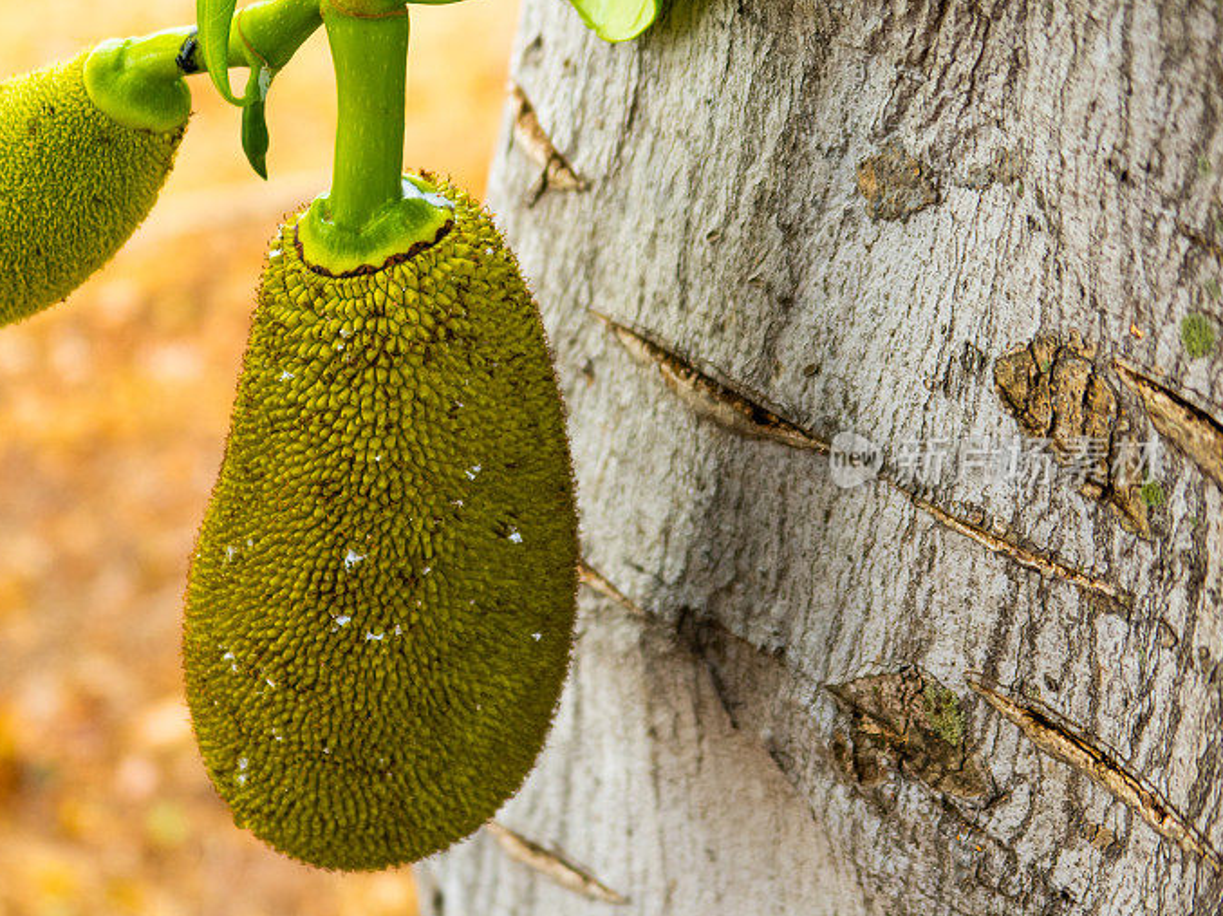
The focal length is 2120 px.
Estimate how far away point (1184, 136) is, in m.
0.620
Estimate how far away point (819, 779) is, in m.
0.753
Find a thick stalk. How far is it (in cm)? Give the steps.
Position in the image: (367, 112)
Opposite edges: (364, 230), (369, 15)
Apparent span = sqrt((369 - 364)^2 + (230 - 15)^2) = 215 px
Actual span ≈ 6.8 cm
Depth = focal length * actual span / apparent span = 2120 * 6.8 / 215 = 67.1 cm
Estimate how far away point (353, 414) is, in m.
0.657
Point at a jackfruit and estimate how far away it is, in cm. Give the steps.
Position in the image: (383, 551)
Opposite edges: (345, 866), (427, 177)
Apparent span = sqrt((427 - 345)^2 + (866 - 177)^2) = 694 px
Actual span ≈ 22.1 cm
Depth = focal length * actual span / apparent span = 2120 * 22.1 / 694 = 67.5 cm
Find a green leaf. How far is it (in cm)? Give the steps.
Position in the image: (257, 120)
Opposite edges: (257, 62), (257, 174)
Apparent span = 174 - 62 = 112 px
Actual span ≈ 3.8 cm
Depth = focal length * actual span / apparent span = 2120 * 3.8 / 112 = 71.9 cm
